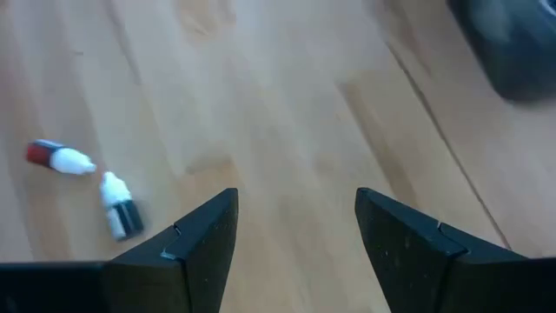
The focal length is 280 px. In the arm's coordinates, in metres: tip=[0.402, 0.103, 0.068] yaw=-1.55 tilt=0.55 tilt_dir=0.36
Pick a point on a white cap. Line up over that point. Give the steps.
White cap: at (115, 191)
Going straight down, the gripper lands at: (317, 202)
Error right in the picture ≈ -0.137 m
Error up in the picture ≈ 0.006 m
Picture right, in the arm's axes = (cos(yaw), sin(yaw)) = (cos(-1.55), sin(-1.55)) = (0.021, -1.000)
Picture up, in the arm's axes = (-sin(yaw), cos(yaw)) = (1.000, 0.021)
Move = error right × picture right + error up × picture up = -0.137 × (0.021, -1.000) + 0.006 × (1.000, 0.021) = (0.003, 0.137) m
New position = tip + move = (0.402, 0.103) + (0.003, 0.137) = (0.405, 0.240) m
Length of the move = √(0.003² + 0.137²) = 0.137 m
Already lined up (within 0.02 m)? 0.137 ≥ 0.02, so no
